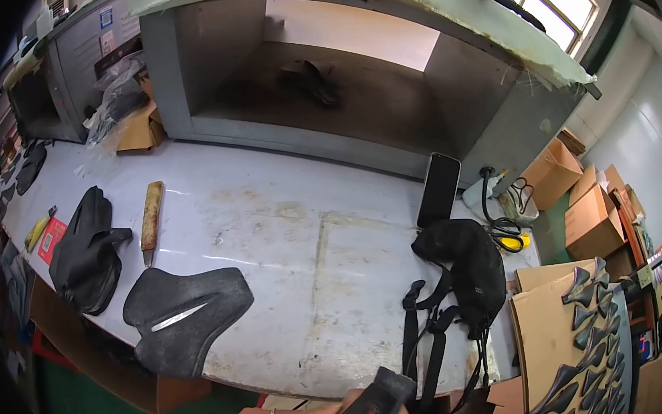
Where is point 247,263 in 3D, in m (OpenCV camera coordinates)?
(-0.141, 0.094, 0.393)

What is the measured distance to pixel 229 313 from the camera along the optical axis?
1.113 ft

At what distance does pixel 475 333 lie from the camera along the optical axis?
1.133 ft

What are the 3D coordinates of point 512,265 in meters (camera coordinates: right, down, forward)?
(0.444, 0.143, 0.476)

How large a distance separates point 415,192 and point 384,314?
11.11 inches

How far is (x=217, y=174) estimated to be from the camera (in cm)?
48.3

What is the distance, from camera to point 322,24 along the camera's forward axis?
685 millimetres

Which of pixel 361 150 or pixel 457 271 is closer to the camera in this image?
pixel 457 271

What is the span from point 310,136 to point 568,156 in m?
2.885

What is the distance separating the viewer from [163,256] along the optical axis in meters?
0.371

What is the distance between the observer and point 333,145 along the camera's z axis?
1.660ft

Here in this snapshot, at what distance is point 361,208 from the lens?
49.5 cm

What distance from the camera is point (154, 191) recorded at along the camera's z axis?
41.8cm

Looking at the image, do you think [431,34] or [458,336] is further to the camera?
[431,34]

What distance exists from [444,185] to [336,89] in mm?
342

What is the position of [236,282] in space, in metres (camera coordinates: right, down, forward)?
(-0.155, 0.121, 0.369)

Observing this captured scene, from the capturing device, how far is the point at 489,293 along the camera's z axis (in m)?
0.347

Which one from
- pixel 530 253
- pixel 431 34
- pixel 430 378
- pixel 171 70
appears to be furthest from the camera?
pixel 431 34

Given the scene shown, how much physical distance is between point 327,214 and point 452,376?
388 mm

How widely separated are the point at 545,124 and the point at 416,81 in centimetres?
47.6

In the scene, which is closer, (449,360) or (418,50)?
(449,360)

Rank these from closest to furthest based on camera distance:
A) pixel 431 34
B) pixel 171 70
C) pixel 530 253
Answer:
pixel 171 70 < pixel 530 253 < pixel 431 34

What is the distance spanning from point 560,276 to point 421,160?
0.528 m
